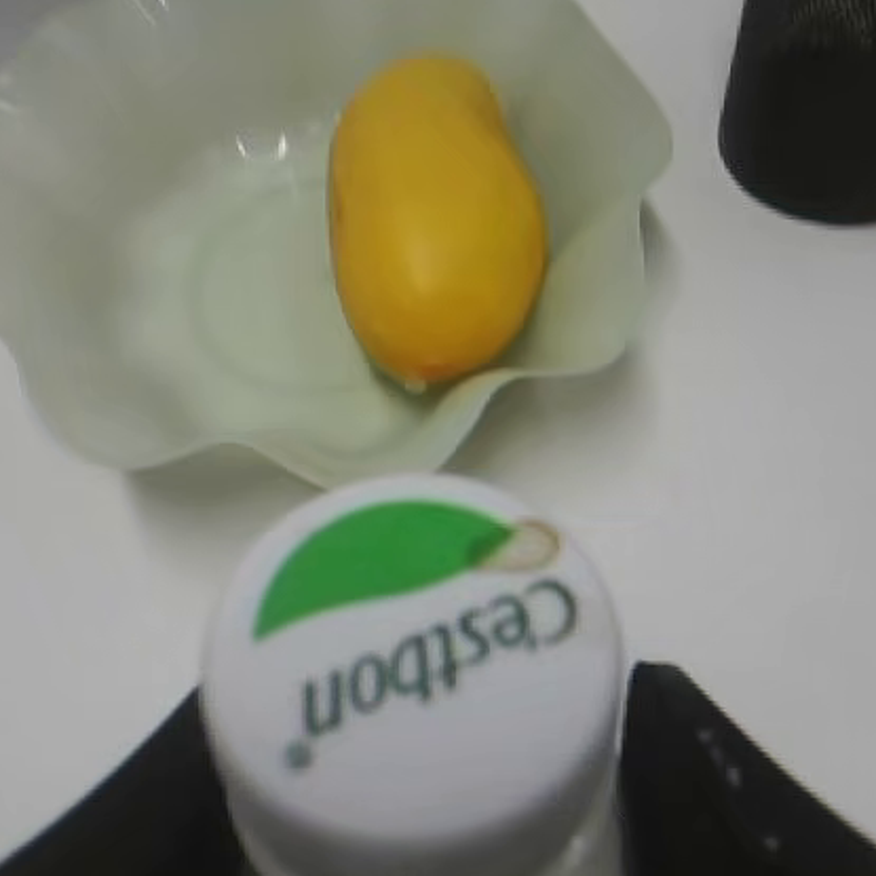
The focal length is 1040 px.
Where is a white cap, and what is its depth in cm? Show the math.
Pixel: (414, 687)
Edge pixels: (203, 697), (621, 697)
Size in the image = 621 - 203 = 418 px
Real size ≈ 3.1 cm
Depth = focal length * real size / size in the image = 1040 * 3.1 / 418 = 7.7 cm
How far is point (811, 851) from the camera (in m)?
0.079
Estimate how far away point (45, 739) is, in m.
0.276
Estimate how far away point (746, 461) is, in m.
0.302
